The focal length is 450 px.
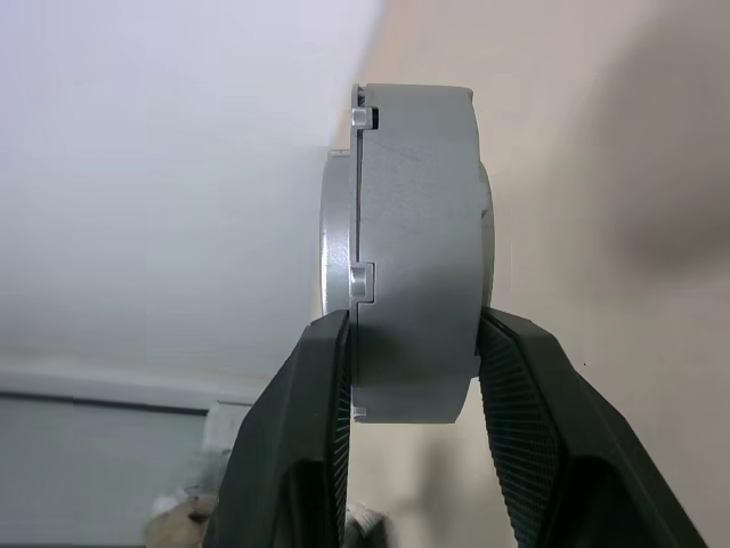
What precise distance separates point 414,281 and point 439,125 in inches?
1.39

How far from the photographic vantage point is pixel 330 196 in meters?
0.102

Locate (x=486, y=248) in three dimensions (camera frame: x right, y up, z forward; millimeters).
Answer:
(25, 5, 88)

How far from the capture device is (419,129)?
9.6 cm

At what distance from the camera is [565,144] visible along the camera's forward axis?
20.0 centimetres

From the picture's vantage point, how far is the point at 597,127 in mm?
182

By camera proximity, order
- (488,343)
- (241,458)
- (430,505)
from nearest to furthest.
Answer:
(241,458) < (488,343) < (430,505)

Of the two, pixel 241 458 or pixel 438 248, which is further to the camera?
pixel 438 248

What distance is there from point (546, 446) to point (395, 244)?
0.043 meters

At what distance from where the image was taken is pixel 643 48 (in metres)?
0.165

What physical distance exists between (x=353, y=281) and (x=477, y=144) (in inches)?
1.54

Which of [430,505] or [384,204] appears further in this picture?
[430,505]

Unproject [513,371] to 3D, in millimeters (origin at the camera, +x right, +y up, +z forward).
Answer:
(26, -16, 74)

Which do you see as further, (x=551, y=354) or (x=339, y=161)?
(x=339, y=161)

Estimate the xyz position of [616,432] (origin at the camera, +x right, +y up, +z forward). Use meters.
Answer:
(0.036, -0.022, 0.062)

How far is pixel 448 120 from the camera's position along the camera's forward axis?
0.097m

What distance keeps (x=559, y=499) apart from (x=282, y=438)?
0.129ft

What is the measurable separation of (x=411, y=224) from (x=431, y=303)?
0.62 inches

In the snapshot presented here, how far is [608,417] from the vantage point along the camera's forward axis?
0.064m

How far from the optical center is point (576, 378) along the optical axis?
69mm

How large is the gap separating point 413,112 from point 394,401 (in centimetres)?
6.3

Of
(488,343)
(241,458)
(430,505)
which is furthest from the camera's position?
(430,505)

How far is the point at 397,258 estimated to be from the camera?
0.087m
